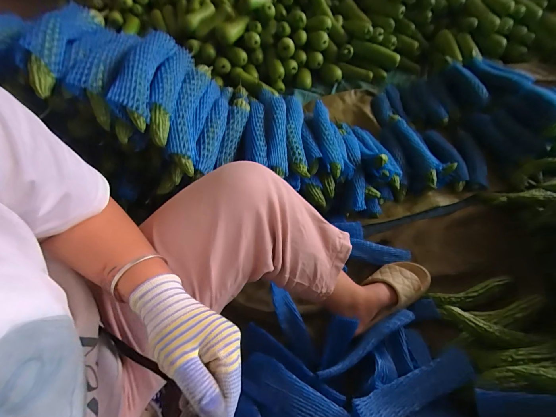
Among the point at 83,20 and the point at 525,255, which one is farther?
the point at 525,255

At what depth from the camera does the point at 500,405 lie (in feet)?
1.341

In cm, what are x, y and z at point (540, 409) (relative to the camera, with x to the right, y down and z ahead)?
(37.8, 29.0, 38.7)

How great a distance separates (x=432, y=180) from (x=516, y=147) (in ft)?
0.965

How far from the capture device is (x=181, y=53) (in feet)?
1.933

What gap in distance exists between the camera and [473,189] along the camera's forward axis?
796 mm

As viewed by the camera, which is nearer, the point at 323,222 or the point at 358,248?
the point at 323,222

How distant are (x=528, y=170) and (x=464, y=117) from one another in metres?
0.270

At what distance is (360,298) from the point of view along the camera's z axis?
0.535 meters

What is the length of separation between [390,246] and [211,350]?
60.1 centimetres

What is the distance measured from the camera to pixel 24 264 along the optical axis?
0.651 ft

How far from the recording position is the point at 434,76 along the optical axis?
3.424 feet

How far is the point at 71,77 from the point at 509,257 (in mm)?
978

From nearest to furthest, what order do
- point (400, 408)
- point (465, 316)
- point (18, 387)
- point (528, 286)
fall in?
point (18, 387) → point (400, 408) → point (465, 316) → point (528, 286)

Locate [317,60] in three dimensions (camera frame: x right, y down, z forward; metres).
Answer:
(0.171, -0.646, 1.174)

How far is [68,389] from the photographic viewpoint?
0.697 feet

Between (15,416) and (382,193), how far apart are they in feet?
2.673

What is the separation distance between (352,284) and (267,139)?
0.366 metres

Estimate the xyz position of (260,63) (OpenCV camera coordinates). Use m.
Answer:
(-0.076, -0.619, 1.147)

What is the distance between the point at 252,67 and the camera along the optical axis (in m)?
1.130

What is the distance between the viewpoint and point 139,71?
0.463m

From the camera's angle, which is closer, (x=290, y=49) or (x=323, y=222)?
(x=323, y=222)

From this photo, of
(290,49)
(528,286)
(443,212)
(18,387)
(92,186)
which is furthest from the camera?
(290,49)
